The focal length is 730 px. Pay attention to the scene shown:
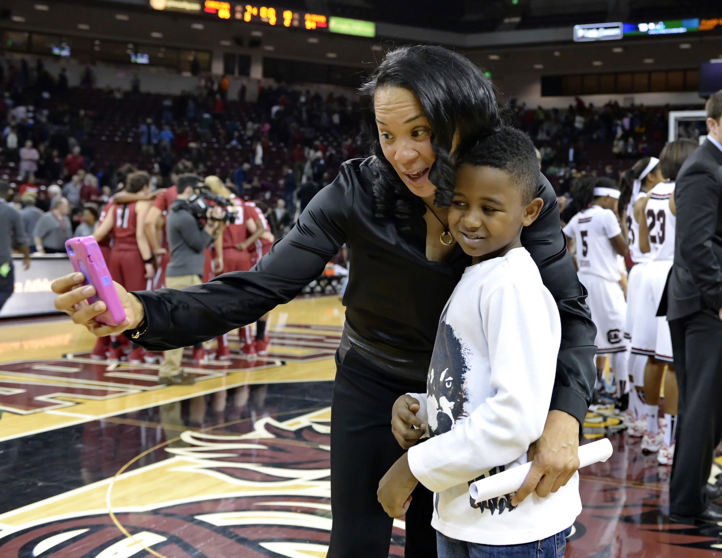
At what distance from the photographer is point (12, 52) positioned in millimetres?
23844

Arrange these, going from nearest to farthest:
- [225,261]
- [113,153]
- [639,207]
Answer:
[639,207], [225,261], [113,153]

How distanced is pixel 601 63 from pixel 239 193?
53.5 ft

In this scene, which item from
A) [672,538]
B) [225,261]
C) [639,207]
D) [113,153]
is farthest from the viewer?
[113,153]

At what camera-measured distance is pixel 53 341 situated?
325 inches

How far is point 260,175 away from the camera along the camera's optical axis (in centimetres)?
2142

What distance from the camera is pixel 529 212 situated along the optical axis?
1478 mm

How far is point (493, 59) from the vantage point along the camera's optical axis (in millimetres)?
28359

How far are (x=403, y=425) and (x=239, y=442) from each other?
10.5 ft

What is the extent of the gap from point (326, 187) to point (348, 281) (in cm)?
24

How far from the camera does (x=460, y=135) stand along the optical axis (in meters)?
1.48

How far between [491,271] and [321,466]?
114 inches

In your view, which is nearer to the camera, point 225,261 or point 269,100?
point 225,261

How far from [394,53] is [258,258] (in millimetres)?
6982

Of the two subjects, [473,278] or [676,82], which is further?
[676,82]

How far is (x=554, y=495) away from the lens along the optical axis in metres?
1.42

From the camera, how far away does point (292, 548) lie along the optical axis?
2971 millimetres

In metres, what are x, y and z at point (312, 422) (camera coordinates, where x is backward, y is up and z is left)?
(-4.99, -0.98, 0.33)

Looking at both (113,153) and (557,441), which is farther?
(113,153)

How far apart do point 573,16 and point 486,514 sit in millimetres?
26868

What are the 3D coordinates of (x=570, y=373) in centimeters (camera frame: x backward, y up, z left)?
(-151, -19, -43)

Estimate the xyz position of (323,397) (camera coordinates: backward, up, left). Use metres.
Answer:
(-5.78, -0.93, 0.30)

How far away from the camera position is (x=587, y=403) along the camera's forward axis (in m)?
1.52
